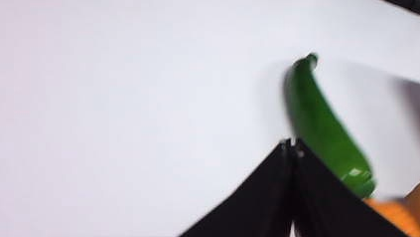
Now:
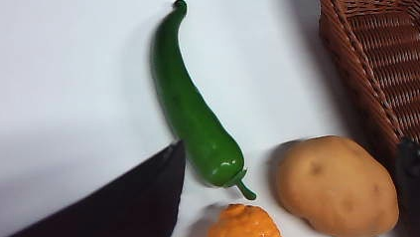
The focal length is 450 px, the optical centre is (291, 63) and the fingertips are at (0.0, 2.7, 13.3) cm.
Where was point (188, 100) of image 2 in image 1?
[322, 111]
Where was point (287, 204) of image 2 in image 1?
out of view
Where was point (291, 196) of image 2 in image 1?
out of view
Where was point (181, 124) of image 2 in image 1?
[312, 131]
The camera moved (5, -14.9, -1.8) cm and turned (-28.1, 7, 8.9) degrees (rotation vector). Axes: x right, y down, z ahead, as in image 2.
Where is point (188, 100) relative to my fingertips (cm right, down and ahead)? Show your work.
Match in image 1: (322, 111)
Lens distortion: small
Without the rotation = (322, 111) rotated by (28.1, -7, -8.9) degrees = (255, -120)
Shift in y = -120 - 100 = -220 px
Pixels from centre = -120 - 63 = -183 px
Depth = (focal length × move down - pixels from centre × move ahead) / shift = (450 × (-14.9) - (-183) × (-1.8)) / (-220) = (-6705 - 329.4) / (-220) = -7034.4 / (-220) = 32.0 cm
Right of the camera = (x - centre x) × depth / focal length = (188 - 291) × 32.0 / 450 = -7.3 cm
Down from the camera = (y - centre y) × depth / focal length = (100 - 63) × 32.0 / 450 = 2.6 cm
From the fingertips = (right, down, depth) - fingertips = (-7.3, 2.6, 32.0) - (0.0, 2.7, 13.3) = (-7.3, -0.1, 18.7) cm
Would closing now pinch that exact spot? no
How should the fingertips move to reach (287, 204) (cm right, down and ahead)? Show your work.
Match in image 1: out of view, so can't triangulate
Depth ≈ 32.0 cm
Right of the camera = (x - centre x) × depth / focal length = (287 - 291) × 32.0 / 450 = -0.3 cm
Down from the camera = (y - centre y) × depth / focal length = (204 - 63) × 32.0 / 450 = 10.0 cm
From the fingertips = (right, down, depth) - fingertips = (-0.3, 10.0, 32.0) - (0.0, 2.7, 13.3) = (-0.3, 7.3, 18.7) cm
Would closing now pinch that exact spot? no
